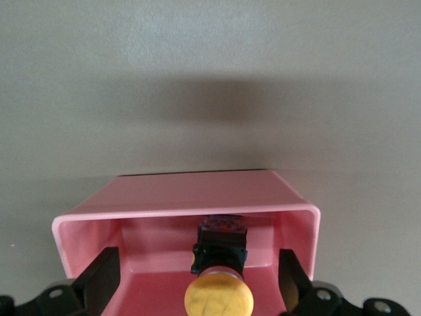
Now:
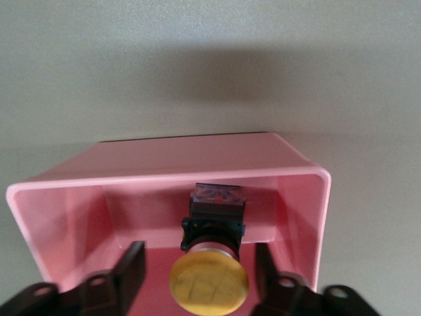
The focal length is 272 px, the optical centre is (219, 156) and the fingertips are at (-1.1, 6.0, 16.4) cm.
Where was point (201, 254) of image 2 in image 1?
[212, 276]
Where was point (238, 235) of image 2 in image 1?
[241, 259]
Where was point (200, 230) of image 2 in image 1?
[209, 256]
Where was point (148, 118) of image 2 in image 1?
[159, 154]
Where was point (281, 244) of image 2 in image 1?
[278, 268]
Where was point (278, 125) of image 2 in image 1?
[275, 163]
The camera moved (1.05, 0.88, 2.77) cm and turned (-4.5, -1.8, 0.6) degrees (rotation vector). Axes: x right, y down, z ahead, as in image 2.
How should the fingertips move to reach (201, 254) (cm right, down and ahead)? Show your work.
Same point in image 1: (212, 276)
Lens distortion: small
Corrected for the turn = (212, 276) rotated by (4.5, 1.8, -0.6) degrees = (222, 251)
Parallax in x = 222 − 201 = 21 px
Pixels from centre = 222 − 219 = 3 px
Depth = (focal length × move right − pixels from centre × move ahead) ÷ parallax = (272 × 1.05 − 3 × 2.77) ÷ 21 = (285.6 − 8.31) ÷ 21 = 277.29 ÷ 21 = 13.2 cm
Right of the camera = (x − centre x) × depth ÷ focal length = (201 − 219) × 13.2 ÷ 272 = -0.9 cm
Down from the camera = (y − centre y) × depth ÷ focal length = (254 − 156) × 13.2 ÷ 272 = 4.8 cm
From the fingertips = (right, down, depth) − fingertips = (-0.9, 4.8, 13.2) − (-1.1, 6.0, 16.4) = (0.2, -1.2, -3.2) cm
Between the fingers? maybe
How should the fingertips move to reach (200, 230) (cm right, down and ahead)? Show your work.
Same point in image 1: (209, 256)
Lens distortion: small
Corrected for the turn = (209, 256) rotated by (4.5, 1.8, -0.6) degrees = (219, 232)
Parallax in x = 219 − 200 = 19 px
Pixels from centre = 219 − 219 = 0 px
Depth = (focal length × move right − pixels from centre × move ahead) ÷ parallax = (272 × 1.05 − 0 × 2.77) ÷ 19 = (285.6 − 0) ÷ 19 = 285.6 ÷ 19 = 15.0 cm
Right of the camera = (x − centre x) × depth ÷ focal length = (200 − 219) × 15.0 ÷ 272 = -1.0 cm
Down from the camera = (y − centre y) × depth ÷ focal length = (230 − 156) × 15.0 ÷ 272 = 4.1 cm
From the fingertips = (right, down, depth) − fingertips = (-1.0, 4.1, 15.0) − (-1.1, 6.0, 16.4) = (0.1, -1.9, -1.4) cm
Between the fingers? no
